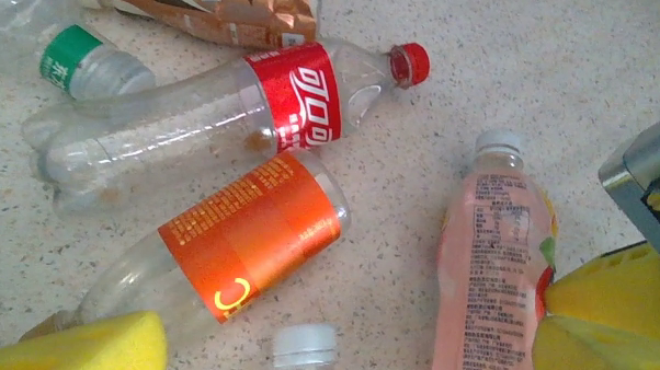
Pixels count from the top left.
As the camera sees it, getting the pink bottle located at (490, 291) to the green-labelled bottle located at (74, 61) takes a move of 0.226 meters to the left, 0.124 meters up and 0.013 meters forward.
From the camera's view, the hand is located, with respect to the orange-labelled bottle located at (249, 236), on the right.
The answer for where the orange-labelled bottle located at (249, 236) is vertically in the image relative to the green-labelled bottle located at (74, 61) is down.
